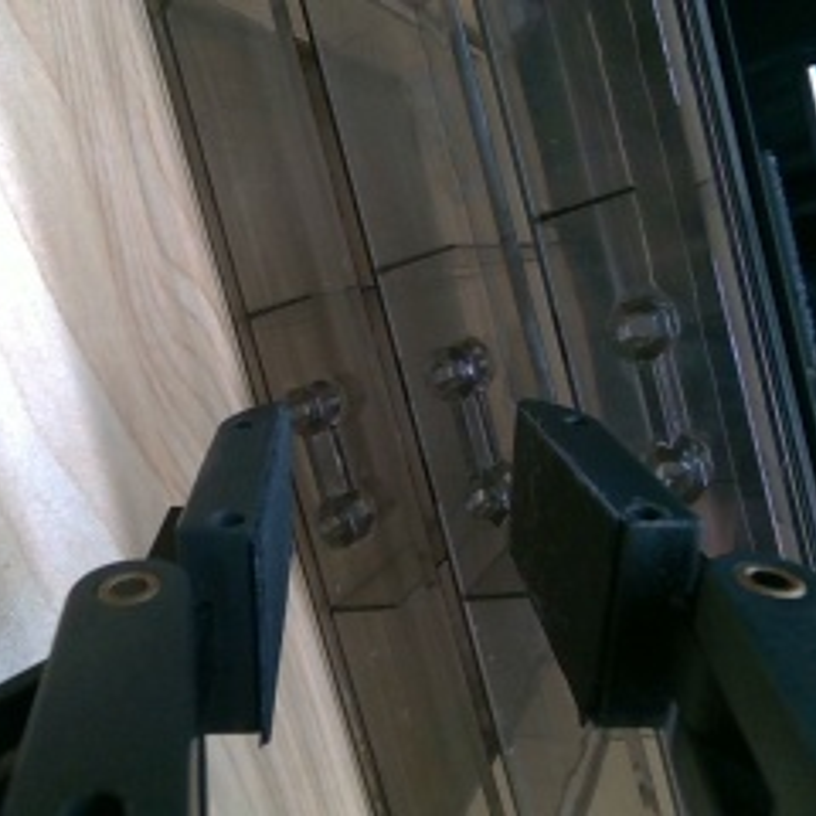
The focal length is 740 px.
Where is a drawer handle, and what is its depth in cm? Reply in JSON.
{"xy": [317, 399], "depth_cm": 15.6}
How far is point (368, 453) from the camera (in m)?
0.158
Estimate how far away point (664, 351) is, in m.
0.126
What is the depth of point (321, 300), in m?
0.157
